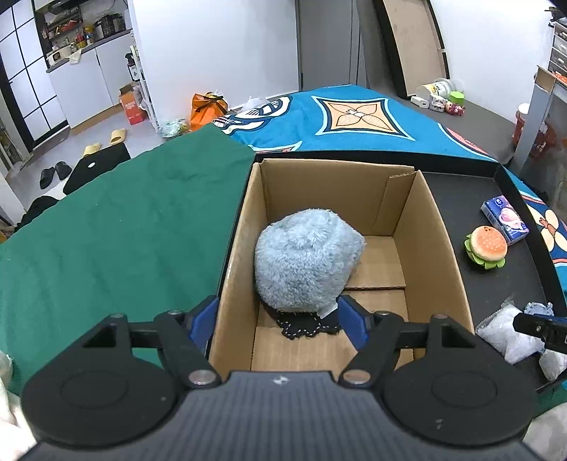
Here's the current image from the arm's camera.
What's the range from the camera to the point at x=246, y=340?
Measured from the camera, the point at x=246, y=340 is 178 mm away.
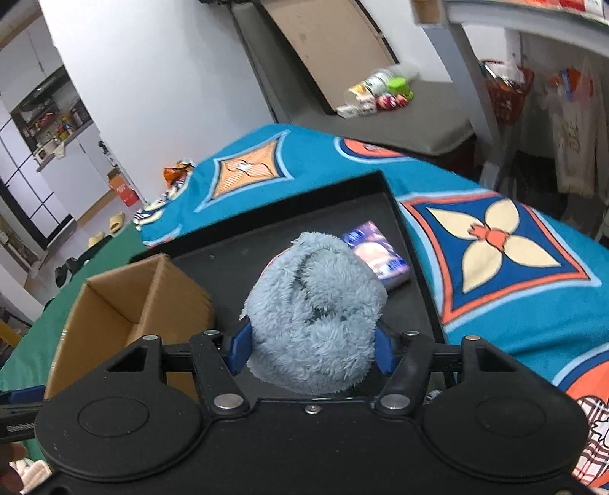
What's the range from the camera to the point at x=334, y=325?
Measured from the camera, the point at x=334, y=325 is 122 mm away.
